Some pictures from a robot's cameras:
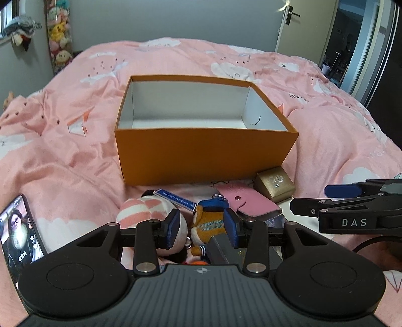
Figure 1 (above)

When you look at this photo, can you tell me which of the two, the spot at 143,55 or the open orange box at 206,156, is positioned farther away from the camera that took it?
The spot at 143,55

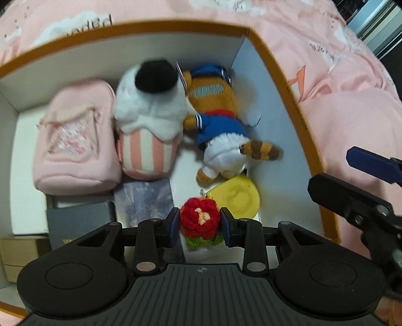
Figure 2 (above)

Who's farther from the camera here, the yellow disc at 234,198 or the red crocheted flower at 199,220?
The yellow disc

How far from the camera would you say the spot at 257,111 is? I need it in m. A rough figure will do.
Roughly 0.18 meters

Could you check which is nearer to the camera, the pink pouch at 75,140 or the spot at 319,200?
The spot at 319,200

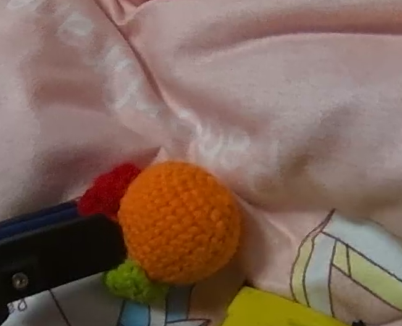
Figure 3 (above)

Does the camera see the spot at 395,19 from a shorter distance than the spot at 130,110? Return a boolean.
True

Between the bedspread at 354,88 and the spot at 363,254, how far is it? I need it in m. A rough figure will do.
Roughly 0.05 meters

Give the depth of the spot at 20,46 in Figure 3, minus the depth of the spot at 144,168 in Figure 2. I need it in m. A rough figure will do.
0.03 meters

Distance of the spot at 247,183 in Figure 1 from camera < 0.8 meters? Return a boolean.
True

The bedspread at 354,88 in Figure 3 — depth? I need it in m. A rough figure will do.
Roughly 0.13 meters

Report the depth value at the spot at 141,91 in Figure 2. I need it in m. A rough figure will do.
Roughly 0.13 meters

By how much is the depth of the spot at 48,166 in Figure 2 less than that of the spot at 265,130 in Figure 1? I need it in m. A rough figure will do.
0.15 meters

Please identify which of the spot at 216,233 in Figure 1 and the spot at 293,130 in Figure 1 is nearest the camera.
The spot at 216,233 in Figure 1

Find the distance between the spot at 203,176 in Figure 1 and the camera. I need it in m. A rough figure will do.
Roughly 0.32 meters

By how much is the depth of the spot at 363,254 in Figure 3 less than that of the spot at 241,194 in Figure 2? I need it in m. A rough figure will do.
0.05 meters

